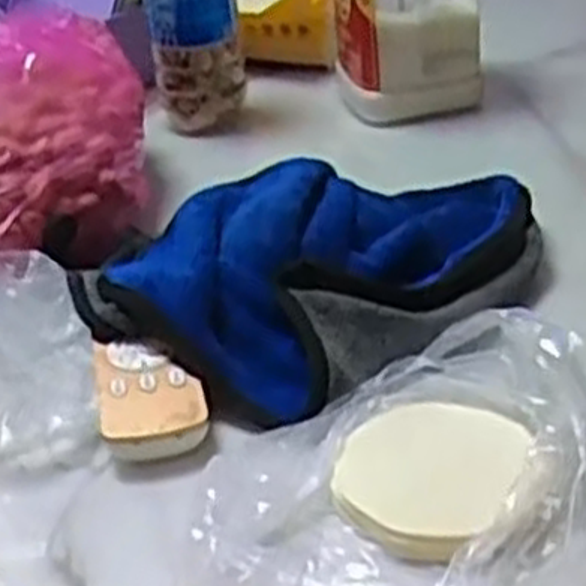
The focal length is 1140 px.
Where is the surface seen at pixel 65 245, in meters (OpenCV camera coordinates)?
(-0.121, -0.025, 0.600)

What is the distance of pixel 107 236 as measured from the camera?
608mm

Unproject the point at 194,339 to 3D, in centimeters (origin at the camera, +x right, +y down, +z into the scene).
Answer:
(-4.4, 2.1, 50.9)

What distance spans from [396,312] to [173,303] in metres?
0.103

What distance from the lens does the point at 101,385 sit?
0.499 meters

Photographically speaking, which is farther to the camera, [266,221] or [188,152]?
[188,152]

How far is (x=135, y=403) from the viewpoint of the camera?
0.491m

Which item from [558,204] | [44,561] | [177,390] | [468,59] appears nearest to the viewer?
[44,561]

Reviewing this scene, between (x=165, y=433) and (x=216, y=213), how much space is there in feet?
0.461

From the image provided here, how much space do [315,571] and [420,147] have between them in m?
0.460

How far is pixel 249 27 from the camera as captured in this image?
83.7 cm

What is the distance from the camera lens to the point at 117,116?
640 mm

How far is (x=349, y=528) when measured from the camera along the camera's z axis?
43.9 centimetres

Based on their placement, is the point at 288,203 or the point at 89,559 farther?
the point at 288,203

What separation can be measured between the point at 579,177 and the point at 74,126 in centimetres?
30.4

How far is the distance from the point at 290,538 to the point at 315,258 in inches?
6.10

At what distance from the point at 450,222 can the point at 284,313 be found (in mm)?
107

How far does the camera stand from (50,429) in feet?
1.646

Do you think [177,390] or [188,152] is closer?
[177,390]

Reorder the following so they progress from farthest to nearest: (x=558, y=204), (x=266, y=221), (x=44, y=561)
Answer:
(x=558, y=204)
(x=266, y=221)
(x=44, y=561)

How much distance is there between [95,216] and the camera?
23.82 inches

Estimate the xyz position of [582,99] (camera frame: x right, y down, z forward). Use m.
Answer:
(0.205, -0.137, 0.812)

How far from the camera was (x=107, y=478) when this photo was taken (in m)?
0.478
